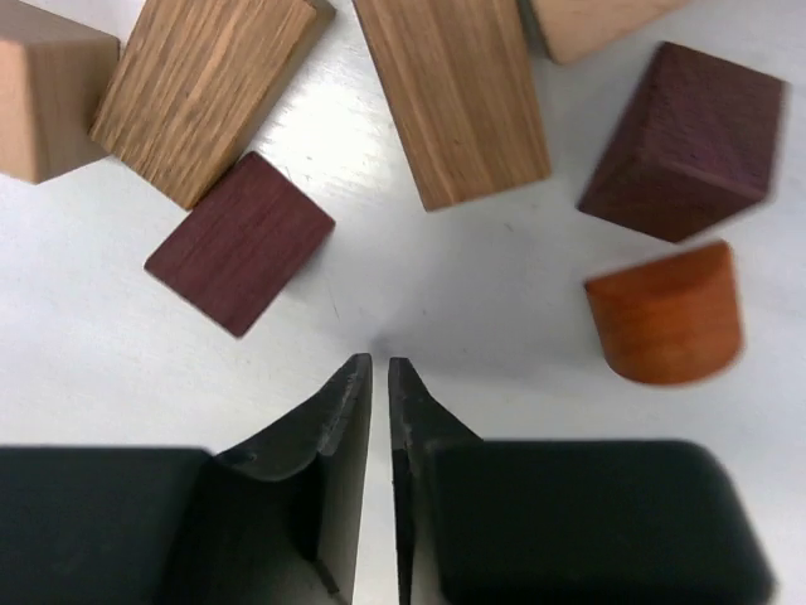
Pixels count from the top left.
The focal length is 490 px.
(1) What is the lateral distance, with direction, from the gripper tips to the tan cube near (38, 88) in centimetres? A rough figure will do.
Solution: Left by 7cm.
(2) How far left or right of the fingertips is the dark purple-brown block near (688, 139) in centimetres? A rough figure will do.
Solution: Right by 6cm.
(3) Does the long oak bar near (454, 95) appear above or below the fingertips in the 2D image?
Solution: Above.
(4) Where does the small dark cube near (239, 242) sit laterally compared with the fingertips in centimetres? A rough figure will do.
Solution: Left by 4cm.
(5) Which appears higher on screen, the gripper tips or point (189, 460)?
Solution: The gripper tips.
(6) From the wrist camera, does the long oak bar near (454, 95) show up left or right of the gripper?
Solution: Right.
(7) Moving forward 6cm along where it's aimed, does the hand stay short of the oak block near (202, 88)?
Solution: No.
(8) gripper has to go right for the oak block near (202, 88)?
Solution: No.
